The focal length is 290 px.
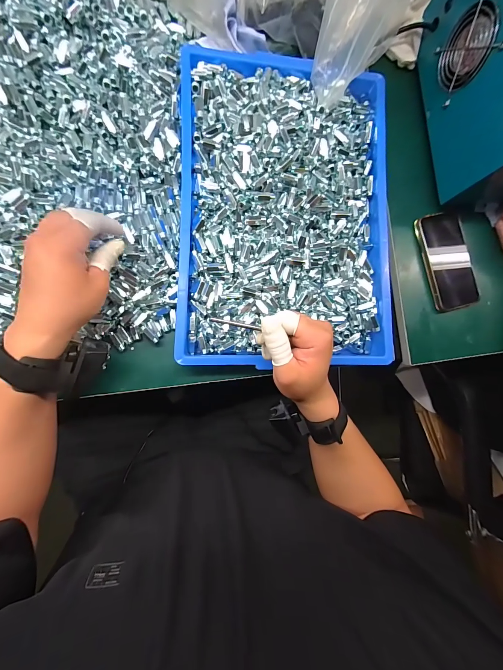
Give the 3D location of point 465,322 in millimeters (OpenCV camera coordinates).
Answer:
(348, -20, 469)

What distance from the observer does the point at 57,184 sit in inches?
14.44

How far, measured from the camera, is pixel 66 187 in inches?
14.56

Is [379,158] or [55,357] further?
[379,158]

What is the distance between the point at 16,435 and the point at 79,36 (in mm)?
503

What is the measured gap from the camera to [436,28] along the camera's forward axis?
428mm

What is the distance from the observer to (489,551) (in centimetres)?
103.8

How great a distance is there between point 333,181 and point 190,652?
49.1cm

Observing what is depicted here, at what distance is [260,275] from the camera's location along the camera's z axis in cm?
38.9

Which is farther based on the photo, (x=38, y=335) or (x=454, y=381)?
(x=454, y=381)

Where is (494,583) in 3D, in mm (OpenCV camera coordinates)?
(870, 893, 1037)

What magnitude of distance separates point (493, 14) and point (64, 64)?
1.795 ft

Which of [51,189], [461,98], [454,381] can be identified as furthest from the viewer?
[454,381]

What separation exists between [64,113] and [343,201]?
39.5cm

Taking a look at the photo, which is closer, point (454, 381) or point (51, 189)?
point (51, 189)

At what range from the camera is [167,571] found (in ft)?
0.683

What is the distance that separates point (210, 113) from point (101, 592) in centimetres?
50.5

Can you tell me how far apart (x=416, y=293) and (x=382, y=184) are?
0.173 m

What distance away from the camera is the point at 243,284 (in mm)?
385

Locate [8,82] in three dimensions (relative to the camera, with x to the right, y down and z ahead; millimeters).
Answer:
(-311, -324, 370)

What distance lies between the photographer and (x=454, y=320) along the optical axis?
0.465 m

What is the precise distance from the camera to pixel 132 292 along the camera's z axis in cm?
37.4

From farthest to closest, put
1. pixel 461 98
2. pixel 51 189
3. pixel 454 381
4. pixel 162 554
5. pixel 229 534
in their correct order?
pixel 454 381, pixel 461 98, pixel 51 189, pixel 229 534, pixel 162 554
